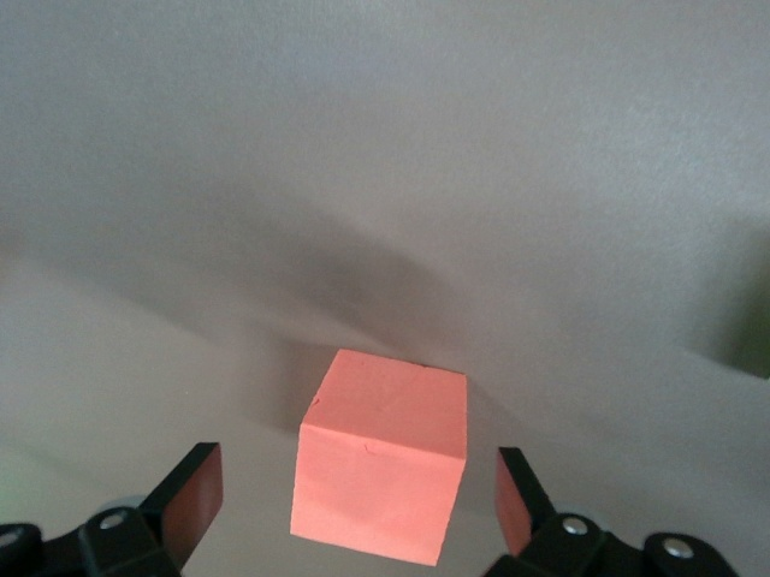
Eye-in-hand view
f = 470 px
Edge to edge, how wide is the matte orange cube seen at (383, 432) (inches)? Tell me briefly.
About 2.3 in.
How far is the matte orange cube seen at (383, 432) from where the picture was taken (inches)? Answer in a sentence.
Its depth is about 6.6 in.
